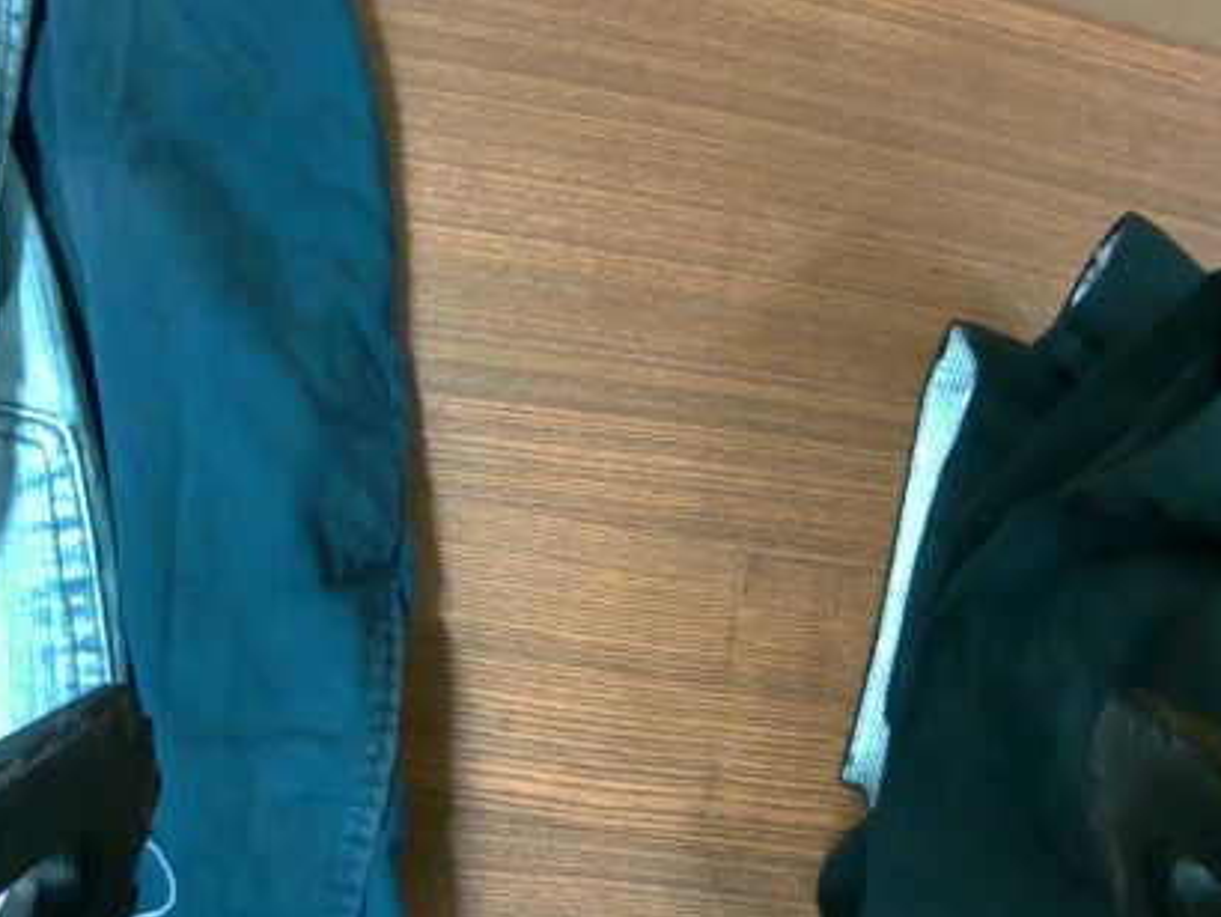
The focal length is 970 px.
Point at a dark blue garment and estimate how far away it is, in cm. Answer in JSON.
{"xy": [206, 156], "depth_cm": 32.6}
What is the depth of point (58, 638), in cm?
26.4
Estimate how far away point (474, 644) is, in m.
0.338
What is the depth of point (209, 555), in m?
0.277
